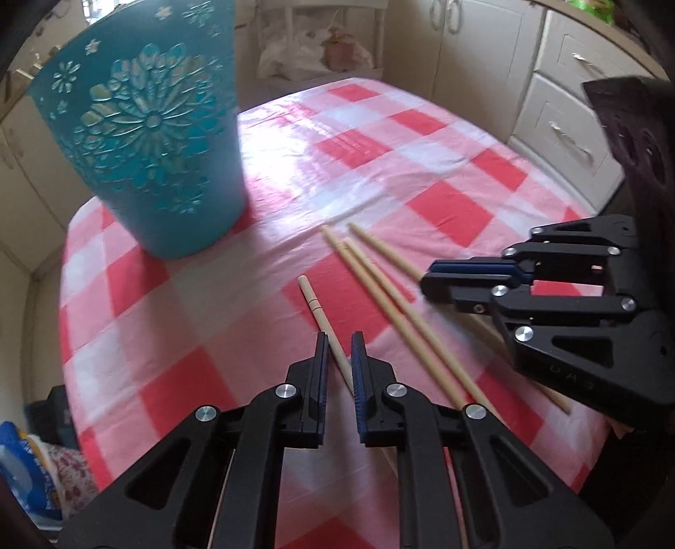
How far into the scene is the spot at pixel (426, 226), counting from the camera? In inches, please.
6.9
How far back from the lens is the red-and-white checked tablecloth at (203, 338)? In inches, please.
5.2
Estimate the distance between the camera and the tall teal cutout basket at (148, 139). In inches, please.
3.3
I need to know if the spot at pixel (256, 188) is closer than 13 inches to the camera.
Yes
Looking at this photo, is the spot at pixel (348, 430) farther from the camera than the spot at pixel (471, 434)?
Yes
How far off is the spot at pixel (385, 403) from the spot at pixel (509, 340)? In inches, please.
2.1
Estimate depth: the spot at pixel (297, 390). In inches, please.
3.0
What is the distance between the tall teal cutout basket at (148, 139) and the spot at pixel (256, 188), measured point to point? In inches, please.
4.5
